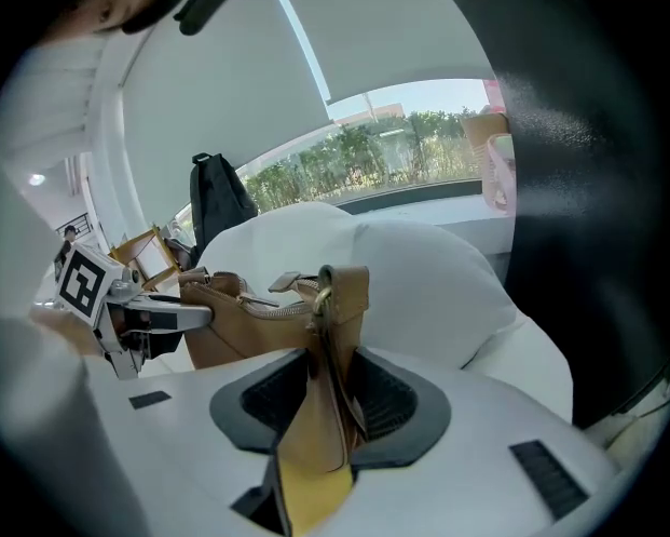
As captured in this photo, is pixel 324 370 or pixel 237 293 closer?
pixel 324 370

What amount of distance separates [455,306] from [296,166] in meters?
0.796

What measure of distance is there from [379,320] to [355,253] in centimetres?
11.7

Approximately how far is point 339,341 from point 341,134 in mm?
750

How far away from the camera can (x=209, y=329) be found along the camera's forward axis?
0.489 feet

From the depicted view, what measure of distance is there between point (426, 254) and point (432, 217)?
0.230 m

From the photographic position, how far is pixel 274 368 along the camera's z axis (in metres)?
0.071

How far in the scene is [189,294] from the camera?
0.148 metres

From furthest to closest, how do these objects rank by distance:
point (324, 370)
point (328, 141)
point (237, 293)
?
point (328, 141), point (237, 293), point (324, 370)

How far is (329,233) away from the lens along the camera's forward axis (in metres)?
0.281

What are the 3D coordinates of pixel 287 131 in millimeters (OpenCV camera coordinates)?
(-181, -526, 498)

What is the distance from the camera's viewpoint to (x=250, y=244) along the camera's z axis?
1.128 ft

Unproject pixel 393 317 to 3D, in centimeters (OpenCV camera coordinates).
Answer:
(7.2, 6.0, 18.9)

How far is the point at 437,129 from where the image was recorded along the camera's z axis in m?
0.454

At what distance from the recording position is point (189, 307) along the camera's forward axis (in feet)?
0.488

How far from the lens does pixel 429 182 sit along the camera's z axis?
0.550 metres

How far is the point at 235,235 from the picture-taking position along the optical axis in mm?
362

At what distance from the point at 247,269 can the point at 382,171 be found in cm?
62.2

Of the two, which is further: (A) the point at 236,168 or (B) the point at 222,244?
(A) the point at 236,168

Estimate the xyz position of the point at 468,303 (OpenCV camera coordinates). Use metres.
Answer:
(0.159, 0.041, 0.160)

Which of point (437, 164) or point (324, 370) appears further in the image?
point (437, 164)

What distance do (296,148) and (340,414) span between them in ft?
2.695

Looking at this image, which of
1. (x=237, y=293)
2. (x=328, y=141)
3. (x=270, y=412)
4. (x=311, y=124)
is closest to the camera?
(x=270, y=412)
